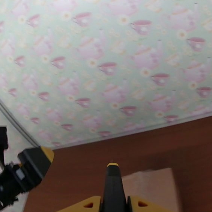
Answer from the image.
Query: Measured from the camera, is the spot at pixel (121, 120) farther than the box at (152, 186)?
A. Yes
B. No
Result: A
Query: What's nearer the camera in this picture, the spot at pixel (33, 58) or the spot at pixel (24, 171)?
A. the spot at pixel (24, 171)
B. the spot at pixel (33, 58)
Result: A
Query: Compared with the spot at pixel (95, 135), is the spot at pixel (154, 69) closer to the camera?
A. Yes
B. No
Result: A
